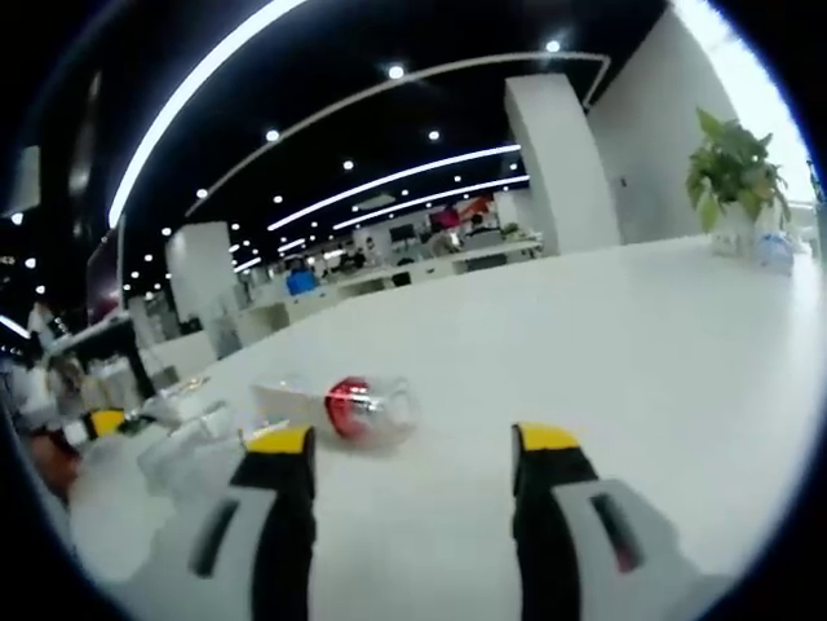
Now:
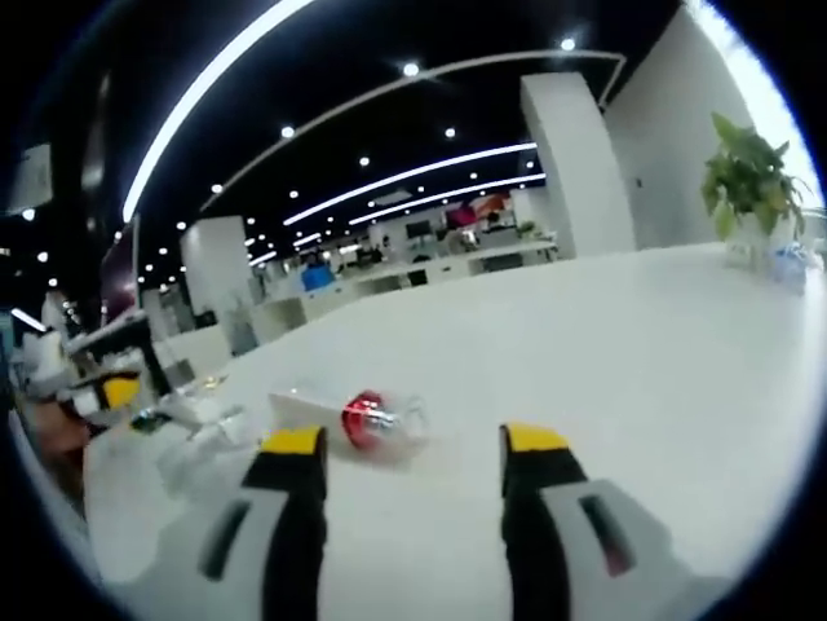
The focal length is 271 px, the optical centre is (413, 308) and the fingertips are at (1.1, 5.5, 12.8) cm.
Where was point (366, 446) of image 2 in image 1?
[352, 435]
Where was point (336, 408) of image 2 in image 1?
[319, 394]
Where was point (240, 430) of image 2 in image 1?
[221, 423]
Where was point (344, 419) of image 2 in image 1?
[327, 406]
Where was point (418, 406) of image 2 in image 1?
[403, 389]
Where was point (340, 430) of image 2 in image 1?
[324, 417]
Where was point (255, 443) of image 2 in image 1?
[235, 433]
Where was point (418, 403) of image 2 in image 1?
[403, 385]
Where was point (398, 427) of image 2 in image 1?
[383, 410]
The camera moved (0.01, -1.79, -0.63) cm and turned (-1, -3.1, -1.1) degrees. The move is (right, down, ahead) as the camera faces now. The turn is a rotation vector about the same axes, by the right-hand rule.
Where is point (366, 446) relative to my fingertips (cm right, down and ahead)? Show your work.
In image 1: (352, 435)
Lens distortion: too large to triangulate
Depth ≈ 17.2 cm
Right of the camera ≈ -3.4 cm
Down from the camera ≈ 9.8 cm
From the fingertips = (right, down, depth) − fingertips = (-3.4, 9.8, 17.2) − (1.1, 5.5, 12.8) = (-4.5, 4.3, 4.4) cm
Between the fingers? no
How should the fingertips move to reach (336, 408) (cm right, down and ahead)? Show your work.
In image 1: (319, 394)
Lens distortion: too large to triangulate
Depth ≈ 18.3 cm
Right of the camera ≈ -5.7 cm
Down from the camera ≈ 7.3 cm
From the fingertips = (right, down, depth) − fingertips = (-5.7, 7.3, 18.3) − (1.1, 5.5, 12.8) = (-6.8, 1.8, 5.5) cm
Between the fingers? no
